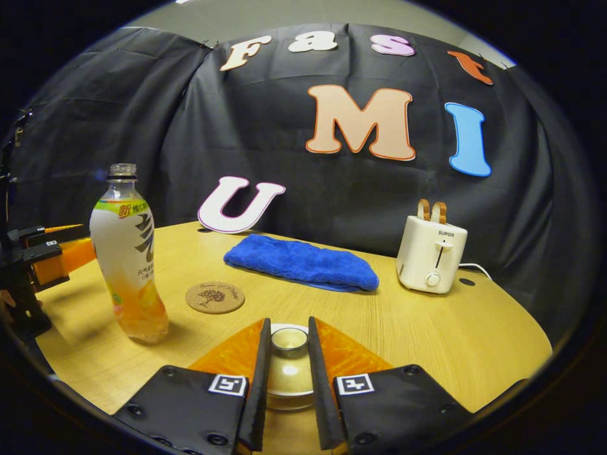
Q1. Please report the distance between the lens and the folded blue cloth at <300, 261>. Give it in cm. Round it. Number only.
A1. 45

Q2. Please report the distance between the lens and the teacup lid at <289, 338>. Give it in cm. Round it. Number only.
A2. 12

Q3. Please report the distance between the lens and the round cork coaster at <214, 297>. Give it in cm. Round it. Number only.
A3. 30

Q4. Please report the distance between the lens and the pale teacup at <289, 379>. Give it in cm. Round it. Number only.
A4. 9

Q5. Please report the distance between the lens and the spot at pixel <217, 152>. Give it in cm. Round it. Number only.
A5. 85

Q6. Please report the distance between the lens and the spot at pixel <341, 100>. Give it in cm. Round it. Number only.
A6. 64

